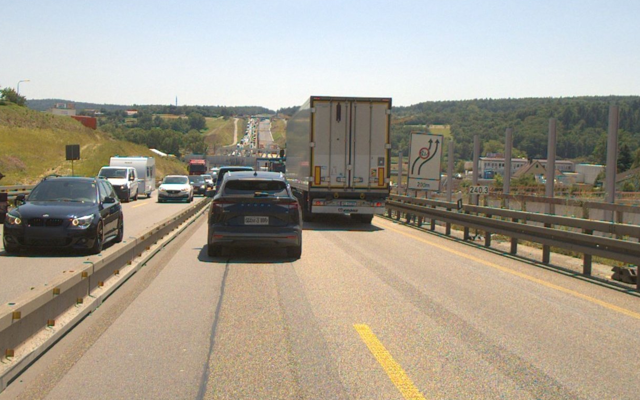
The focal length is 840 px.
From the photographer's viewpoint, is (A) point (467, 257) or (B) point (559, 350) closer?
(B) point (559, 350)

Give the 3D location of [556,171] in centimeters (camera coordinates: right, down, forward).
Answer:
(838, -99, 3060)

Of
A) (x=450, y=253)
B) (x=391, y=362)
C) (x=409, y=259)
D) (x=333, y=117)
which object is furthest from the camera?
(x=333, y=117)

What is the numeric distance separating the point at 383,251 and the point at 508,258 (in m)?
2.64

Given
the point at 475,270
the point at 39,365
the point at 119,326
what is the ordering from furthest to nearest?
the point at 475,270, the point at 119,326, the point at 39,365

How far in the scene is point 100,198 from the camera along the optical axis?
18.8 metres

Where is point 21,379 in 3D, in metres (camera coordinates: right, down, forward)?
(-2.19, 1.25, 6.09)

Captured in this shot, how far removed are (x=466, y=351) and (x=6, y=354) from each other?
399cm

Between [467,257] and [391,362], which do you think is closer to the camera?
[391,362]

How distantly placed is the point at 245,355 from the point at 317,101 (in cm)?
1963

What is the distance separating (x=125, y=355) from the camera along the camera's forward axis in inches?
278

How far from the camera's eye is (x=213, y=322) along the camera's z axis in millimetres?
8970

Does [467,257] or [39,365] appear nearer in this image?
[39,365]

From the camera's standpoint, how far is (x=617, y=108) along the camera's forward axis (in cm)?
2558

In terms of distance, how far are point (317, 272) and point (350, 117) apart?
1326 centimetres

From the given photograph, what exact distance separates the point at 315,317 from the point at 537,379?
10.4ft

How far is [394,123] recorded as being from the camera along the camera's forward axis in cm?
2667

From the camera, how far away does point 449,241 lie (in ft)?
70.5

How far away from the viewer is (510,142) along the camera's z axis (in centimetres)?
3559

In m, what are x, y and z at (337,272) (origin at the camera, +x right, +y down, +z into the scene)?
(0.29, 1.12, 13.80)

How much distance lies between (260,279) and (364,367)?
6.03 m

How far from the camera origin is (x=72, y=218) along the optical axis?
53.8 ft

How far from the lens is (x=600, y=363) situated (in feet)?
24.4
